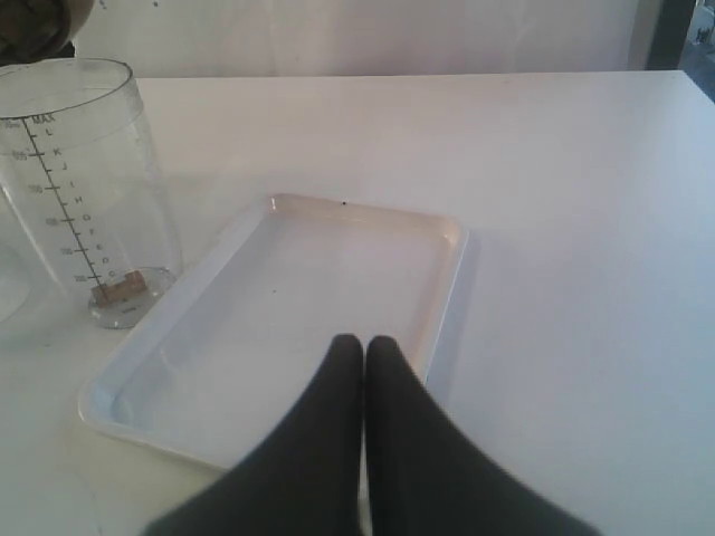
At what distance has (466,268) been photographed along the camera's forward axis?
361mm

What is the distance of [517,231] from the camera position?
39.1 centimetres

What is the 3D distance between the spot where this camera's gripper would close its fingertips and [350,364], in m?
0.021

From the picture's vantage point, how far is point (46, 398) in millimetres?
301

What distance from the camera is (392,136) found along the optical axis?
52.6 centimetres

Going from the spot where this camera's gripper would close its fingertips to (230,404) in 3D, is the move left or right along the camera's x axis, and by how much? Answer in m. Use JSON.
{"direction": "left", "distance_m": 0.066}

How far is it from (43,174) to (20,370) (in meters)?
0.125

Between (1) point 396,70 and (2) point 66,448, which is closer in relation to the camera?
(2) point 66,448

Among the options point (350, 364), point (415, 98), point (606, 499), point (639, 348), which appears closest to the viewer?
point (350, 364)

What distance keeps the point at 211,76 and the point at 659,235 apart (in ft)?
1.777

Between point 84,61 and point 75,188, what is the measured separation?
80 mm

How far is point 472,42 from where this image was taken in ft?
2.078

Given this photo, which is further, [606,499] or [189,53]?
[189,53]

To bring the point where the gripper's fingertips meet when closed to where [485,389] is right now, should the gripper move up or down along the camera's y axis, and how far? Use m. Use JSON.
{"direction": "down", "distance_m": 0.040}

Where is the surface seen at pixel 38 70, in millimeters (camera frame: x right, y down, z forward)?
(-172, -95, 302)

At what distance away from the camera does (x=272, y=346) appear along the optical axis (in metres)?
0.317

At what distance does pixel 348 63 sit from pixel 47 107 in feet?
1.391

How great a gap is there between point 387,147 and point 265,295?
215mm

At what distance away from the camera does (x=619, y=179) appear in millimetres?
437

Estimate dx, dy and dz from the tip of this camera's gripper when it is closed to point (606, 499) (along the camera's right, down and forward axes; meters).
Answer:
(0.104, 0.073, 0.114)

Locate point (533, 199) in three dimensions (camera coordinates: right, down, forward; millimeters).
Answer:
(135, -35, 422)

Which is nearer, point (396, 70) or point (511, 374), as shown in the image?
point (511, 374)

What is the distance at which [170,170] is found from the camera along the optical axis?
0.499 metres

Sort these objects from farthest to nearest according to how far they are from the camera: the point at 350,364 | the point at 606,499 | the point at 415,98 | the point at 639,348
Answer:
1. the point at 415,98
2. the point at 639,348
3. the point at 606,499
4. the point at 350,364

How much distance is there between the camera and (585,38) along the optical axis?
617 mm

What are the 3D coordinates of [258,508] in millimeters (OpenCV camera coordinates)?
(-11, 29, 61)

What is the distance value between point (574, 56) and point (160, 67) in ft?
1.631
